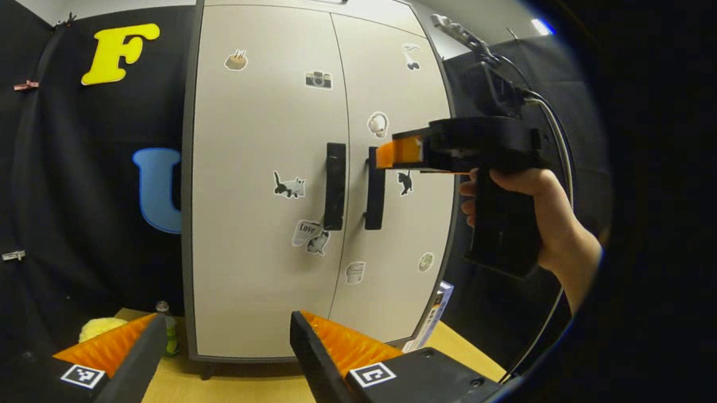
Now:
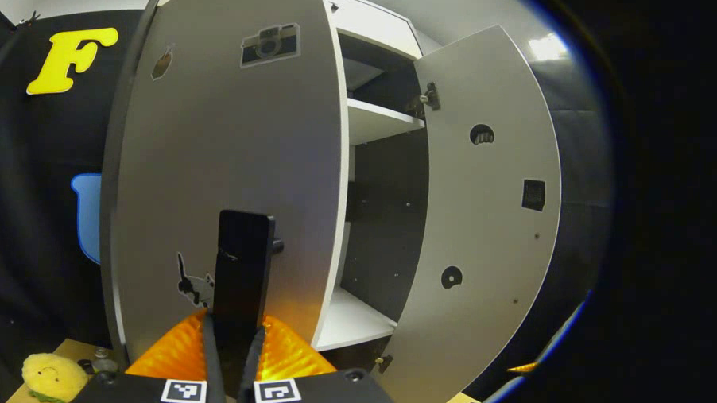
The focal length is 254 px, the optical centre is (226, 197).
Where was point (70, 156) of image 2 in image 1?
[130, 135]
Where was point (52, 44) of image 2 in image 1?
[98, 40]
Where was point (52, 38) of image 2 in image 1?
[97, 35]
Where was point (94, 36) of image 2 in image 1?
[137, 32]
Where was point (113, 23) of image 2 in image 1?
[152, 19]
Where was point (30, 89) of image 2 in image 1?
[85, 80]
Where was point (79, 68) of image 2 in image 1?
[129, 60]
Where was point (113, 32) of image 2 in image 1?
[154, 27]
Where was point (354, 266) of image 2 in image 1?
hidden
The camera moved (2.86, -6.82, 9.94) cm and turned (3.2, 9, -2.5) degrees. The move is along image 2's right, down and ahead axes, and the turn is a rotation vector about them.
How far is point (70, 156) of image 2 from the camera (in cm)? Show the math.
Same point in image 1: (130, 135)
Lens distortion: too large to triangulate
Estimated depth ≈ 64.2 cm
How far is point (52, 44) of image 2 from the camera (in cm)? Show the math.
Same point in image 1: (98, 40)
Lens distortion: too large to triangulate
Estimated depth ≈ 58.8 cm
